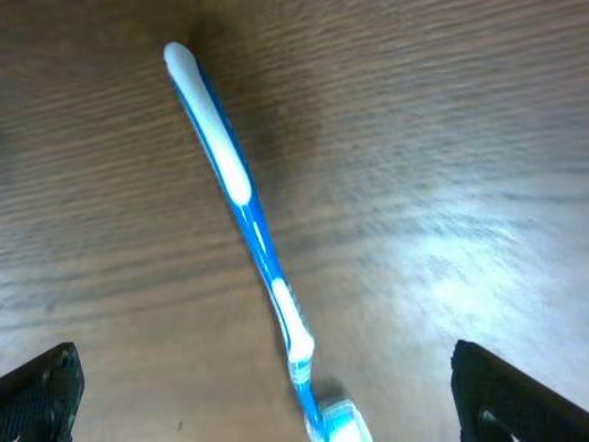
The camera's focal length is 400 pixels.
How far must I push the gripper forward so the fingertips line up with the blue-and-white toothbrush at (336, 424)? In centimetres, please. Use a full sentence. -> The forward distance from the fingertips along the gripper's pointing direction to the blue-and-white toothbrush at (336, 424) is 4.7 cm.
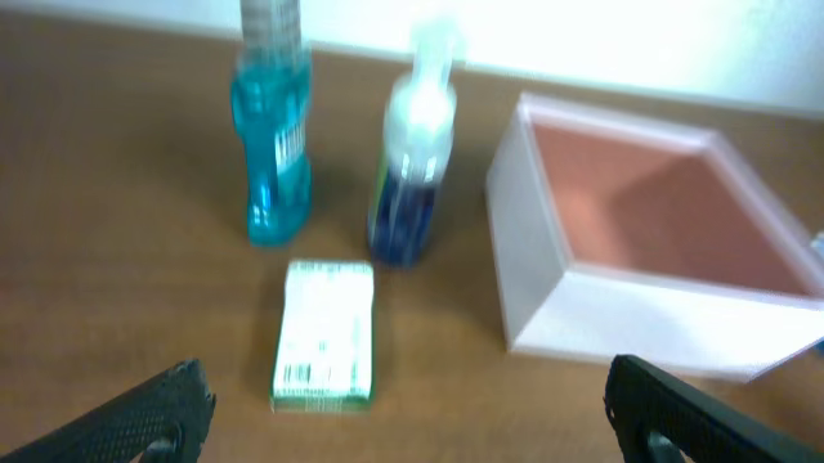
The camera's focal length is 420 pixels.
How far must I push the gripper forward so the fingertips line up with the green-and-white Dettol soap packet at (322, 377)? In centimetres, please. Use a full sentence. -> The forward distance from the fingertips along the gripper's pointing direction to the green-and-white Dettol soap packet at (322, 377) is 9.9 cm.
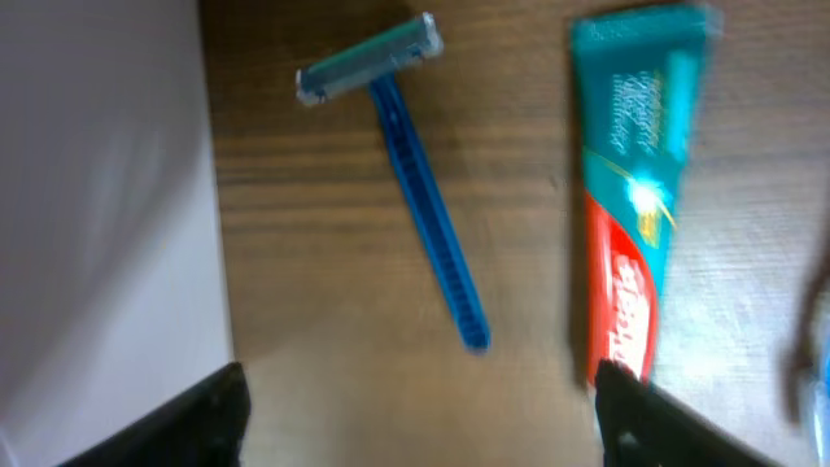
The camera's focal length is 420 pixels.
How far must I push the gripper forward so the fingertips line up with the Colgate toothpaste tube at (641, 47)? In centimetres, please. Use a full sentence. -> The forward distance from the fingertips along the gripper's pointing direction to the Colgate toothpaste tube at (641, 47) is 5.5 cm.
